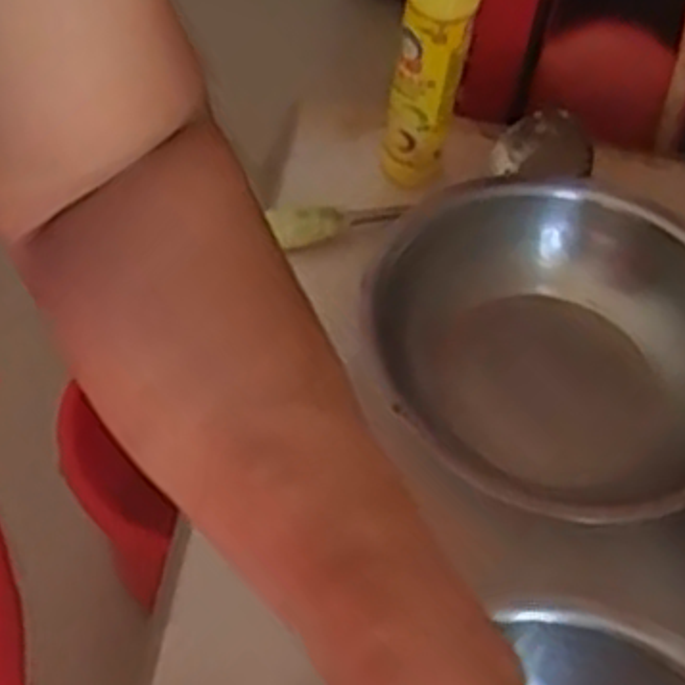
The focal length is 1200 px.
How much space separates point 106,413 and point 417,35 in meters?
0.651

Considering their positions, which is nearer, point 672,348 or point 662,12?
point 672,348

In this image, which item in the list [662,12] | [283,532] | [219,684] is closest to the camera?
[283,532]

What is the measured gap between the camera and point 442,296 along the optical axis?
105.0cm

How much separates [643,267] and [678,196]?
0.312 ft

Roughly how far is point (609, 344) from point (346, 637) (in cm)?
72.5

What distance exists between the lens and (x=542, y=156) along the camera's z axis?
1.076 metres

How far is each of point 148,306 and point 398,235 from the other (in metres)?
0.732

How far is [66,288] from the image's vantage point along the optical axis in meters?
0.368

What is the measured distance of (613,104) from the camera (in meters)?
1.182

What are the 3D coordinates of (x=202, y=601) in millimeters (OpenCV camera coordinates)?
(-93, 171, 810)

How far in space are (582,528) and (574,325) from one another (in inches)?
9.05

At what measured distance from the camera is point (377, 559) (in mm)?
306

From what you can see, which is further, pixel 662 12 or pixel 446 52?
pixel 662 12

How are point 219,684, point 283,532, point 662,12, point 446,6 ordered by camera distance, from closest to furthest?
point 283,532 → point 219,684 → point 446,6 → point 662,12

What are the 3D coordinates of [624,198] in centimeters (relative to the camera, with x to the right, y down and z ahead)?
(24.3, -12.4, 103.3)

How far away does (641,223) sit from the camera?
989mm

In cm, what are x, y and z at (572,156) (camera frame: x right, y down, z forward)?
(20.5, -16.6, 106.5)

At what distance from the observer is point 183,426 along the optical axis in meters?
0.342

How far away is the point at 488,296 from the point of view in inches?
40.49

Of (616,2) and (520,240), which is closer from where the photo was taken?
(520,240)

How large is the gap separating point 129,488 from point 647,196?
0.543 meters

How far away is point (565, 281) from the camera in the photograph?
100.1 centimetres
